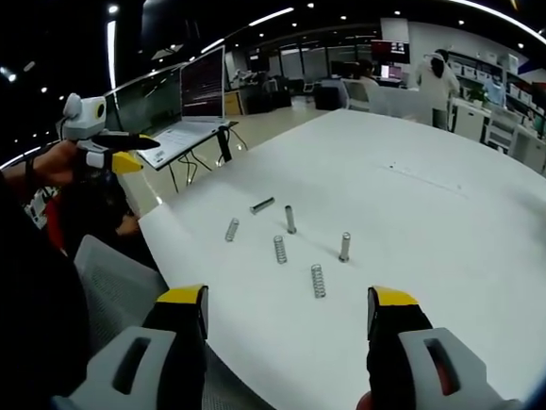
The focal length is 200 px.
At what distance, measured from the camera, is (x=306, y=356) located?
193 mm

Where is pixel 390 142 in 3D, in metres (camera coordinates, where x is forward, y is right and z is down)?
(0.614, 0.429, -0.228)

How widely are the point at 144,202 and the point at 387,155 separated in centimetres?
272.4

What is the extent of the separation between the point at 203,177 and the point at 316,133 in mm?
483

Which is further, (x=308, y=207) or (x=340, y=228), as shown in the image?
(x=308, y=207)

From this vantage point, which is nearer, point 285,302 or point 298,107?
point 285,302

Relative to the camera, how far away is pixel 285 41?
4.258 meters

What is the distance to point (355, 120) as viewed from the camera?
872mm

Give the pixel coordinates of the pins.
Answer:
(291,219)

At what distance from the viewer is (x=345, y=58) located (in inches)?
152.25

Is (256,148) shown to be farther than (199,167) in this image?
No

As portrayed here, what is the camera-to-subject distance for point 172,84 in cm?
462.8

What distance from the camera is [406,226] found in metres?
0.318

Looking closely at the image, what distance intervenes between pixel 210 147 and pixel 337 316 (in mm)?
3465

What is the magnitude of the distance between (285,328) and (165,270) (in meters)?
0.257

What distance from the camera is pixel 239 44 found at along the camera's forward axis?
447.8 cm

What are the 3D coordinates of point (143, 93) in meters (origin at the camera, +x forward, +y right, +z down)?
(4.309, -3.878, -3.251)

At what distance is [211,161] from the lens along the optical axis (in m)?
2.735
